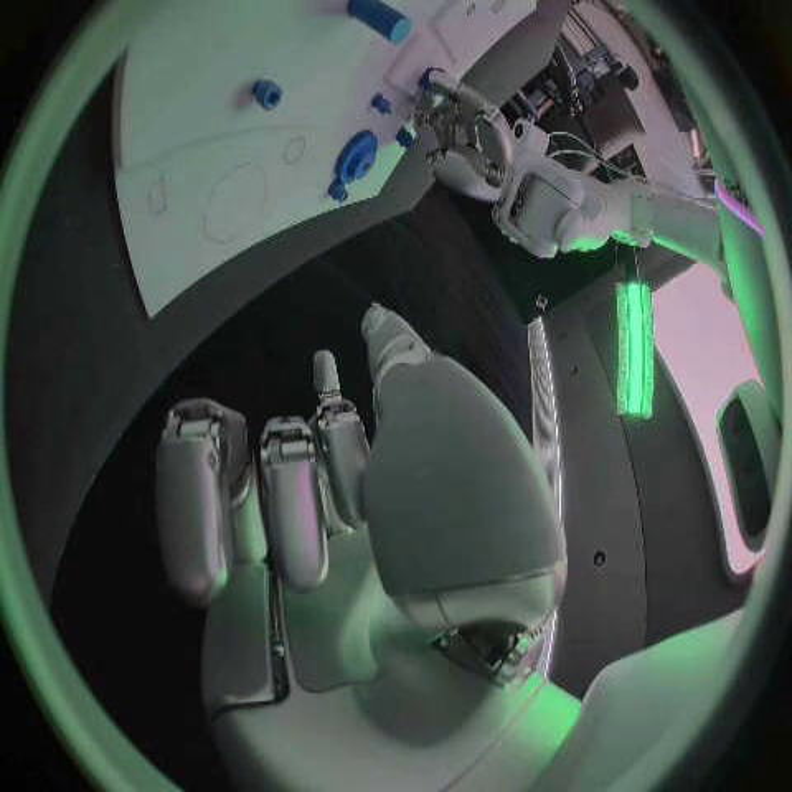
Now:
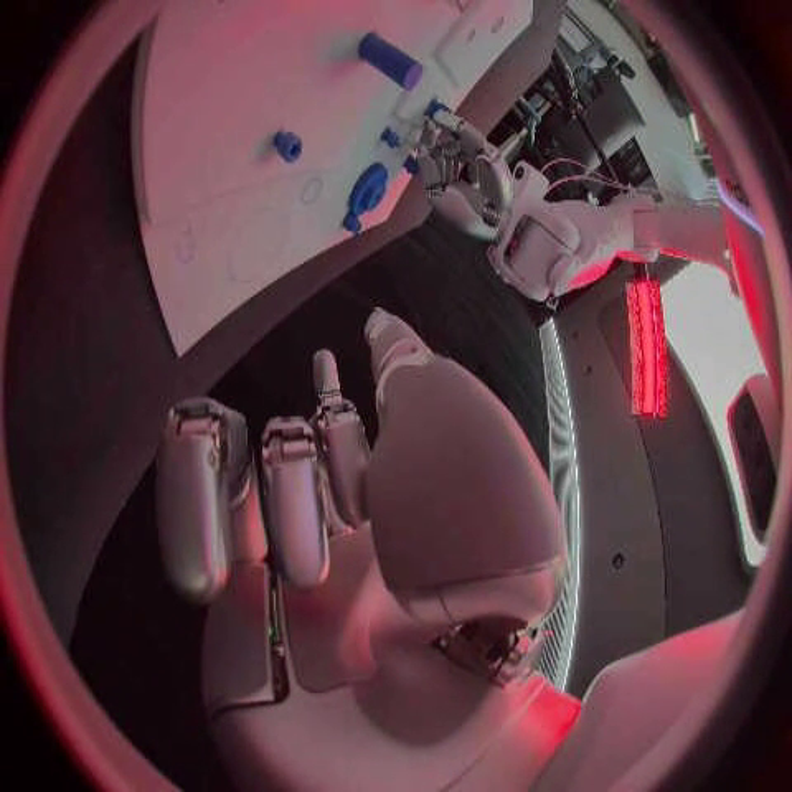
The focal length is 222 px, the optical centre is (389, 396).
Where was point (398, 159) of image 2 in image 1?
[389, 127]
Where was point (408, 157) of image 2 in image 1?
[400, 129]
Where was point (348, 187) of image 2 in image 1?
[335, 152]
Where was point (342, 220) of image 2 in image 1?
[328, 187]
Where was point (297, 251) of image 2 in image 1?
[278, 216]
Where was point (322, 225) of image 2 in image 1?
[306, 190]
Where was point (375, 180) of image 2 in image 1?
[364, 148]
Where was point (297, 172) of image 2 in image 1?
[278, 126]
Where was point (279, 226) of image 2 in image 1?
[259, 185]
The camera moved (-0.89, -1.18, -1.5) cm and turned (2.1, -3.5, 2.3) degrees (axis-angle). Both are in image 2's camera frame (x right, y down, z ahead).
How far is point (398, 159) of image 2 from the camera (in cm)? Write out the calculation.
Same point in image 1: (389, 127)
Lens distortion: too large to triangulate
Depth by eye ≈ 23.7 cm
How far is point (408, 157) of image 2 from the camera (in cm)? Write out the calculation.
Same point in image 1: (400, 129)
Lens distortion: too large to triangulate
Depth by eye ≈ 24.9 cm
